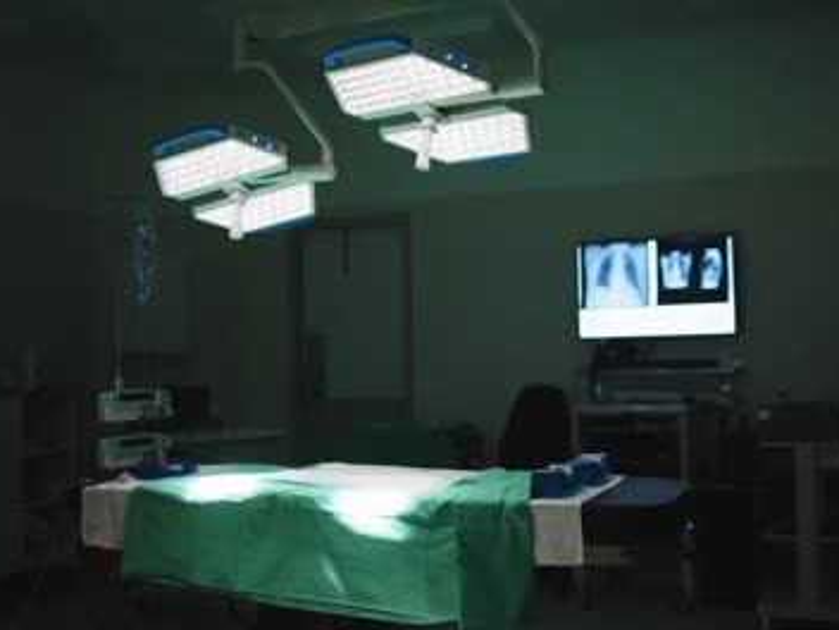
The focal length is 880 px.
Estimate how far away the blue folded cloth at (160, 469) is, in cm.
278.3
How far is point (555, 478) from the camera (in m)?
2.22
